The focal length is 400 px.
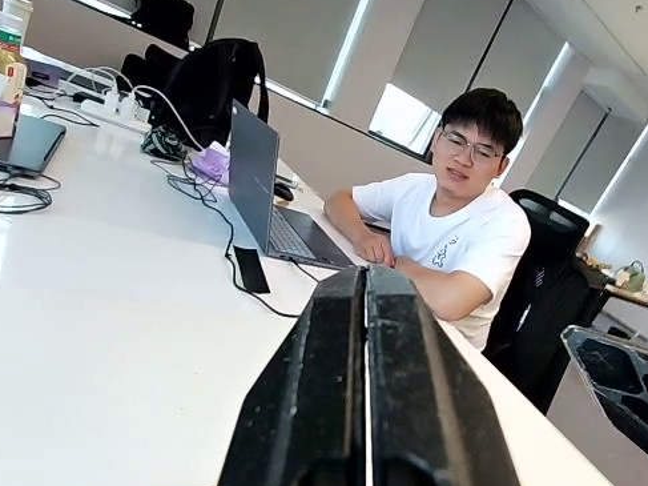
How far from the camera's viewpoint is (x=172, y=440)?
1.116 ft

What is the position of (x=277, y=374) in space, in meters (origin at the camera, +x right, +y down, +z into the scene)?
(-0.007, 0.021, 0.064)

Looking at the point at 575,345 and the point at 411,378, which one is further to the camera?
the point at 575,345

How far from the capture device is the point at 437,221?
3.141ft

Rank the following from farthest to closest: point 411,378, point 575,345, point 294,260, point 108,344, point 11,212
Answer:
1. point 294,260
2. point 11,212
3. point 108,344
4. point 575,345
5. point 411,378

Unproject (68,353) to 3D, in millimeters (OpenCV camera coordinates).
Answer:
(-227, 99, 379)

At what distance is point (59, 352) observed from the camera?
37.6 cm

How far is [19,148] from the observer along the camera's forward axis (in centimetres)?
68.2

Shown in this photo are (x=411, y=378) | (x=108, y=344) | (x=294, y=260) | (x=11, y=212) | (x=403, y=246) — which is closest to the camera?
(x=411, y=378)

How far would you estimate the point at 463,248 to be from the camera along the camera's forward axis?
2.984 ft

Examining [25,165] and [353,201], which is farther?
[353,201]

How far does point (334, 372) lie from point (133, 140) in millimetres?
1078

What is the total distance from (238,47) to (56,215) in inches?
34.20

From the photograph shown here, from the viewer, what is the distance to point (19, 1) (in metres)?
0.75

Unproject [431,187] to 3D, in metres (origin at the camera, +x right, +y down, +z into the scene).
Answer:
(0.276, -0.142, 1.012)

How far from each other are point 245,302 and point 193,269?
91mm

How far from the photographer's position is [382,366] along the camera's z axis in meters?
0.06

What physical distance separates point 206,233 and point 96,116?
0.54 meters

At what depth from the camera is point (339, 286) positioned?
0.266 feet

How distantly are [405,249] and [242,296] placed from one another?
53.3 centimetres

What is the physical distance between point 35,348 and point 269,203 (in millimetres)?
418

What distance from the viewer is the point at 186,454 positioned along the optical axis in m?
0.33

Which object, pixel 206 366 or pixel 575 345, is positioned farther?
pixel 206 366
